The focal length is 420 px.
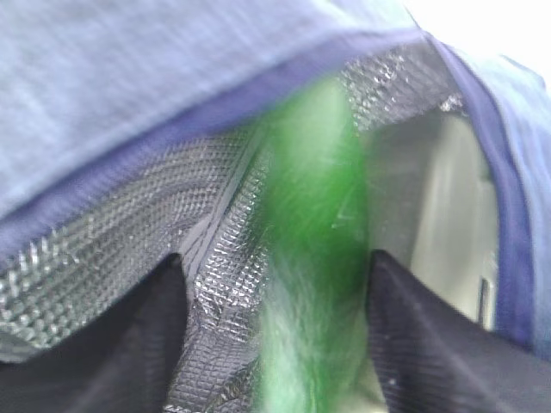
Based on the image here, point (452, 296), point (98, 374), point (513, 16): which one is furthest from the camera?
point (513, 16)

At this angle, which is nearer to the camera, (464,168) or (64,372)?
(64,372)

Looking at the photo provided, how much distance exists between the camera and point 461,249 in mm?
150

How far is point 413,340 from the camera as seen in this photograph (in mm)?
81

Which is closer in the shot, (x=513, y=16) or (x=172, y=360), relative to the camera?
(x=172, y=360)

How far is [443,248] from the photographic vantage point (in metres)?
0.15

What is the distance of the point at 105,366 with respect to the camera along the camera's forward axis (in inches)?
2.69

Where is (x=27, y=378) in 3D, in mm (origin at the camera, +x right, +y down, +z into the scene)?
(-38, 29, 65)

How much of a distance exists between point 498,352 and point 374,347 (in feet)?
0.12

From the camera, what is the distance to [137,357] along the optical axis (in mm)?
76

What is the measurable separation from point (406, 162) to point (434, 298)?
3.05 inches

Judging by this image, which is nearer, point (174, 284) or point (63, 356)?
point (63, 356)

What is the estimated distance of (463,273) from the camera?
0.488ft

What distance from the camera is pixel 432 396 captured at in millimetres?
68

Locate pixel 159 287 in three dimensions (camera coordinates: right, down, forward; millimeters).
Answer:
(-27, 22, 97)

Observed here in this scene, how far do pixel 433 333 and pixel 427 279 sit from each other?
7.6 cm

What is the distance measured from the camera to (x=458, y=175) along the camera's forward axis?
15.2 cm

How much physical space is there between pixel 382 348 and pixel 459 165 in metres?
0.08

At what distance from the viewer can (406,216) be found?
157 millimetres

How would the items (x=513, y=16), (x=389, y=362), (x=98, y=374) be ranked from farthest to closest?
1. (x=513, y=16)
2. (x=389, y=362)
3. (x=98, y=374)

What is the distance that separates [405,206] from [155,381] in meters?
0.11

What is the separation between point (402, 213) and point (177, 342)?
0.10 m

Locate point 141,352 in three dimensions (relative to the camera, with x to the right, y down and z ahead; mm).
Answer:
(-25, 29, 78)
